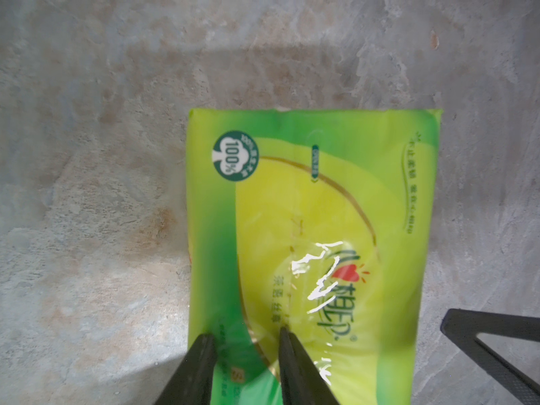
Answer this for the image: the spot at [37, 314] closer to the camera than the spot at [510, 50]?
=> yes
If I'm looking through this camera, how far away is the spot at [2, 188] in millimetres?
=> 97 millimetres
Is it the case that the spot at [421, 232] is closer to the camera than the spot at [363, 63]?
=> yes
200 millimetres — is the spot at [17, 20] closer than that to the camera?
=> yes
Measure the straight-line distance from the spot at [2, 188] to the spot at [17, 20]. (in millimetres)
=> 72 millimetres
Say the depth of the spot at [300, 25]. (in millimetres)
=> 137 millimetres
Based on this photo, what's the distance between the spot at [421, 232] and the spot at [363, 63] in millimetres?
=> 109 millimetres
